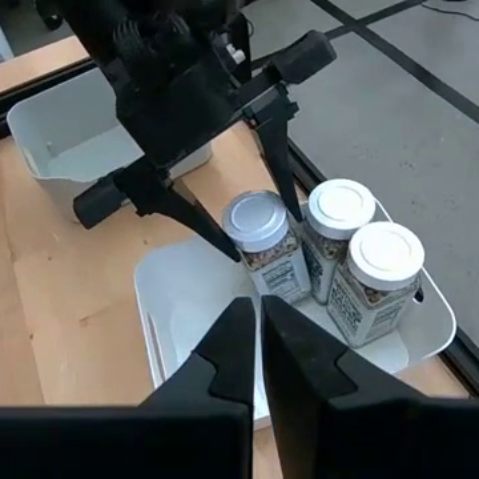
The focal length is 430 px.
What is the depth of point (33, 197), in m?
0.50
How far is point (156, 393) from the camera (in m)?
0.06
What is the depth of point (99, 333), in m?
0.39
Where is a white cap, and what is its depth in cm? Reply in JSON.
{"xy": [385, 250], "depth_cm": 26.8}
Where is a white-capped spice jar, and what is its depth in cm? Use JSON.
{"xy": [375, 280], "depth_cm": 26.0}
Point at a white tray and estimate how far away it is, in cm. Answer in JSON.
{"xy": [189, 280], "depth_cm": 35.2}
